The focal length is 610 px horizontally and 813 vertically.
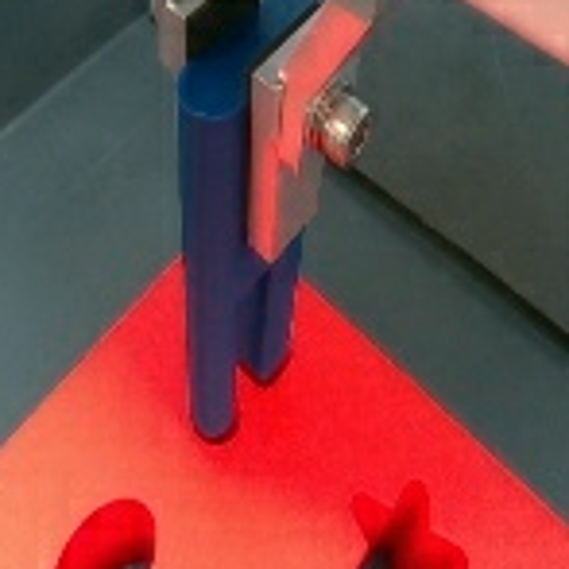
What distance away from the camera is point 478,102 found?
0.302 metres

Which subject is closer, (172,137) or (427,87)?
(427,87)

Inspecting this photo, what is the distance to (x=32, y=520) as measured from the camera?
0.185 metres

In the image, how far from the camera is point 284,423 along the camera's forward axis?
0.691ft

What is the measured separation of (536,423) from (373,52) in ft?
0.516

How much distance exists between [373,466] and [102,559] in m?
0.098

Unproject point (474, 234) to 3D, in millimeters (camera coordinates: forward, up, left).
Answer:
(307, 18, -91)

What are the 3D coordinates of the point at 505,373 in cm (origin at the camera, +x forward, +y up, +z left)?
(28.9, -3.1, -10.0)

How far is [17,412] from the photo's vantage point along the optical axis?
9.99 inches

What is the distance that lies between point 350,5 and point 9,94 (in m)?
0.282

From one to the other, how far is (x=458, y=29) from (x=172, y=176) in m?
0.153

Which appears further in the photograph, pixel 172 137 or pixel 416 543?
pixel 172 137

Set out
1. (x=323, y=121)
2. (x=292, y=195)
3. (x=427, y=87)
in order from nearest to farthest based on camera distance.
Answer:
1. (x=323, y=121)
2. (x=292, y=195)
3. (x=427, y=87)

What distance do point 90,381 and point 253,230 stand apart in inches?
3.82

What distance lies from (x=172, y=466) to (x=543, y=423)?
6.73 inches

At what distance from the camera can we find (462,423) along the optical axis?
27.5cm

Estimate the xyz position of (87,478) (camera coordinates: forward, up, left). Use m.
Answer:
(0.193, -0.048, 0.065)

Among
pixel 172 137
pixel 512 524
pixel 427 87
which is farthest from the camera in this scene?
pixel 172 137

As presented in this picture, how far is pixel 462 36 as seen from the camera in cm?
30.4

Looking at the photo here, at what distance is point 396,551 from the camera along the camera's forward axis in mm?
222

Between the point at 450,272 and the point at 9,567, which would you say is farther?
the point at 450,272

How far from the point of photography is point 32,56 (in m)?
0.333

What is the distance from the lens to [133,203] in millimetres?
315
